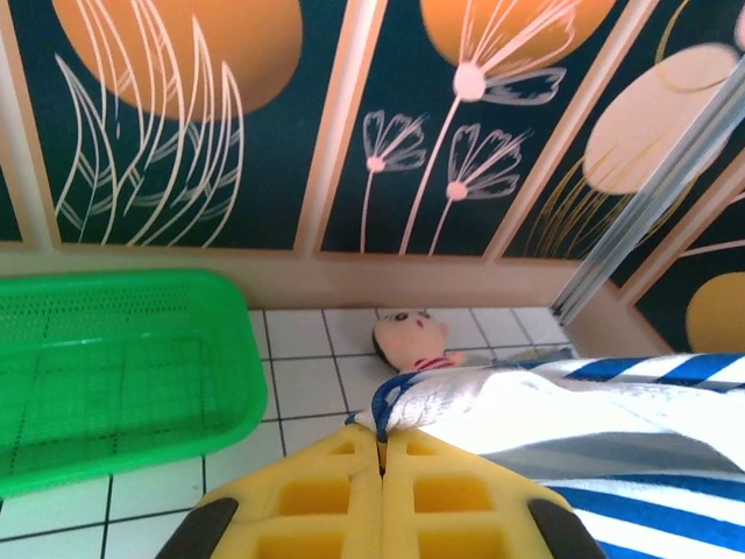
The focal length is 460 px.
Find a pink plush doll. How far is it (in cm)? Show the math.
Pixel: (410, 340)
Edge pixels: (375, 345), (447, 337)
Apparent size = sqrt((447 - 375)^2 + (345 - 337)^2) = 72 px
Actual size: about 11.3 cm
Distance = focal length * actual size / apparent size = 460 * 11.3 / 72 = 72.2 cm
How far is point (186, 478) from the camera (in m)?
0.541
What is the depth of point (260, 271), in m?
0.718
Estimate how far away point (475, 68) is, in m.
0.576
